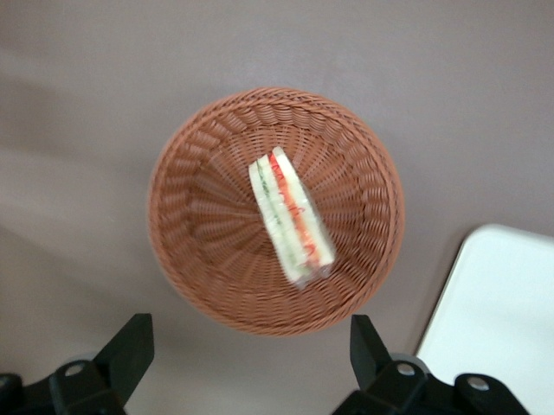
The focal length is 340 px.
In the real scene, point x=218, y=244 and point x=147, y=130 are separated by 17 centimetres, point to point.
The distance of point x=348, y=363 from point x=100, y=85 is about 50 centimetres.
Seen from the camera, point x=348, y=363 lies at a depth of 49 centimetres.
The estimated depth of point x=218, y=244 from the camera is 44 centimetres.
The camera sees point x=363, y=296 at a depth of 40 centimetres.
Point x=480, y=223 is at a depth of 43 centimetres.
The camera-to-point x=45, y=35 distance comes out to 40 centimetres.
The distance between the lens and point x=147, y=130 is 42 centimetres.
